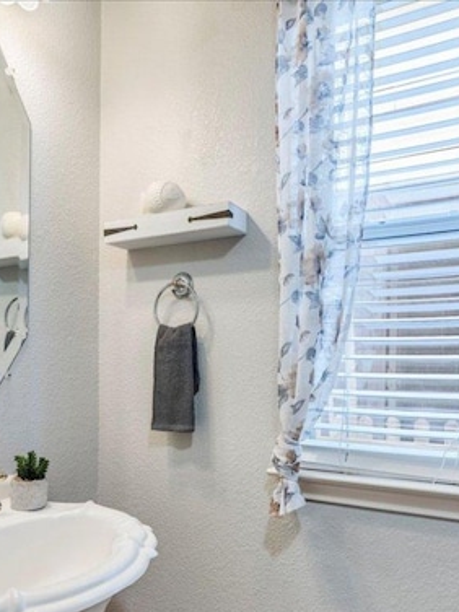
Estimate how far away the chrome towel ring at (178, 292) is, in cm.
153.2
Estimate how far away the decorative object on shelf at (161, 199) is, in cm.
147.9
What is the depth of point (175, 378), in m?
1.479
